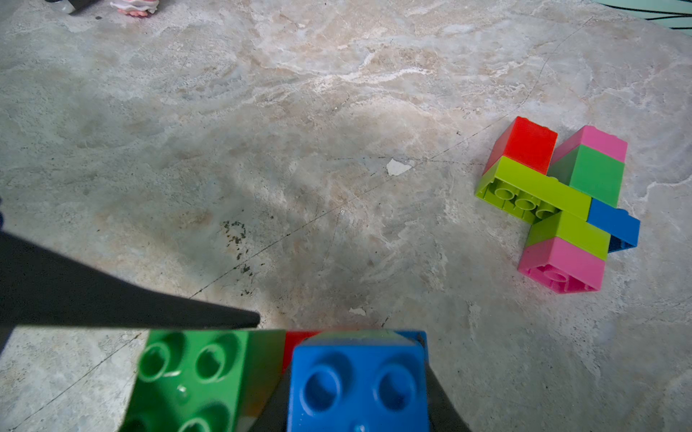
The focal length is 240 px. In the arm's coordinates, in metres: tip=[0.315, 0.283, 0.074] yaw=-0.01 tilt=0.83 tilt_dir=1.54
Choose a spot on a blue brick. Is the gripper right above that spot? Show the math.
Blue brick: pixel (356, 377)
Going straight down, the gripper lands at: (353, 352)
Offset right in the image ≈ 0.000 m
Offset up in the image ≈ 0.000 m
Image right, in the arm's axes = (cos(yaw), sin(yaw)) = (cos(-0.01), sin(-0.01)) = (1.000, -0.010)
Image up, in the arm's axes = (-sin(yaw), cos(yaw)) = (0.010, 1.000)
Move = offset right · image right + offset up · image up = 0.000 · (1.000, -0.010) + 0.000 · (0.010, 1.000) = (0.000, 0.000) m
Target = tip + move = (0.315, 0.283) + (0.000, 0.000) = (0.315, 0.283) m
Length of the move = √(0.000² + 0.000²) = 0.000 m
Lined up (within 0.02 m)? 0.000 < 0.02, so yes
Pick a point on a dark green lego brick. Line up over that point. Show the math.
Dark green lego brick: pixel (587, 170)
Going straight down, the gripper lands at: (353, 352)
Offset right in the image ≈ 0.177 m
Offset up in the image ≈ 0.110 m
Image right, in the arm's axes = (cos(yaw), sin(yaw)) = (cos(-0.01), sin(-0.01)) = (1.000, -0.010)
Image up, in the arm's axes = (-sin(yaw), cos(yaw)) = (0.010, 1.000)
Move = offset right · image right + offset up · image up = 0.177 · (1.000, -0.010) + 0.110 · (0.010, 1.000) = (0.178, 0.108) m
Target = tip + move = (0.315, 0.283) + (0.178, 0.108) = (0.493, 0.391) m
Length of the move = √(0.178² + 0.108²) = 0.208 m
Already lined up (within 0.02 m)? 0.208 ≥ 0.02, so no
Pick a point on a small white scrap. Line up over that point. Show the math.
Small white scrap: pixel (397, 168)
Going straight down, the gripper lands at: (353, 352)
Offset right in the image ≈ 0.040 m
Offset up in the image ≈ 0.123 m
Image right, in the arm's axes = (cos(yaw), sin(yaw)) = (cos(-0.01), sin(-0.01)) = (1.000, -0.010)
Image up, in the arm's axes = (-sin(yaw), cos(yaw)) = (0.010, 1.000)
Move = offset right · image right + offset up · image up = 0.040 · (1.000, -0.010) + 0.123 · (0.010, 1.000) = (0.041, 0.123) m
Target = tip + move = (0.315, 0.283) + (0.041, 0.123) = (0.356, 0.406) m
Length of the move = √(0.041² + 0.123²) = 0.130 m
Already lined up (within 0.02 m)? 0.130 ≥ 0.02, so no
